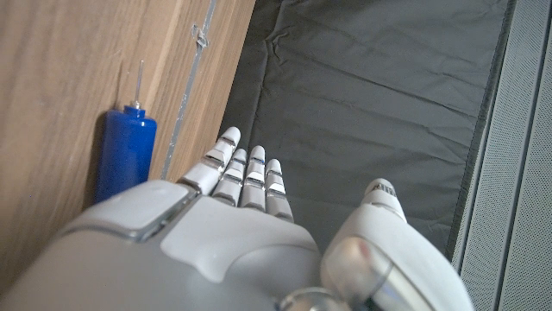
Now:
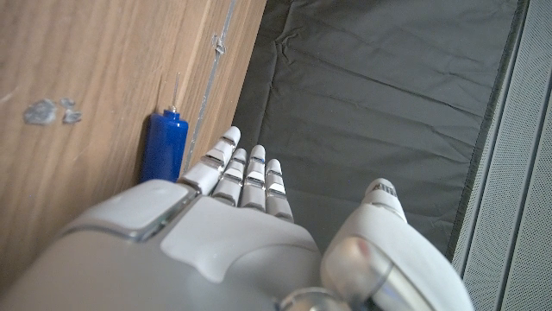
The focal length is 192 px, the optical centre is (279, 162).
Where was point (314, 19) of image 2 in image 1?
[306, 18]
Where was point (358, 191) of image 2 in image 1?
[354, 194]
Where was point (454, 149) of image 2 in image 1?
[449, 151]
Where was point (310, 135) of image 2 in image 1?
[304, 137]
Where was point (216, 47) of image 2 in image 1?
[196, 40]
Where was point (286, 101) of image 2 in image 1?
[278, 102]
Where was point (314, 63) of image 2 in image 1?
[306, 63]
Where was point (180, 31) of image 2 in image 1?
[147, 13]
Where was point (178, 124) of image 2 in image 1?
[142, 123]
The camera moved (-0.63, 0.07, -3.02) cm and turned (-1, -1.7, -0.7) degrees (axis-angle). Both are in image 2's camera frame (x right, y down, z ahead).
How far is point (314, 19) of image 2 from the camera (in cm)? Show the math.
Match in image 1: (306, 18)
Lens distortion: small, but non-square pixels can throw off triangulation
Depth by eye: about 59.5 cm
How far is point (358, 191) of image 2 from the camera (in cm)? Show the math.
Match in image 1: (354, 194)
Lens distortion: small
Corrected for the turn = (354, 194) rotated by (1, 1.7, 0.7) degrees = (360, 192)
Shift in x = 360 - 358 = 2 px, too small to triangulate
Depth by eye: about 63.2 cm
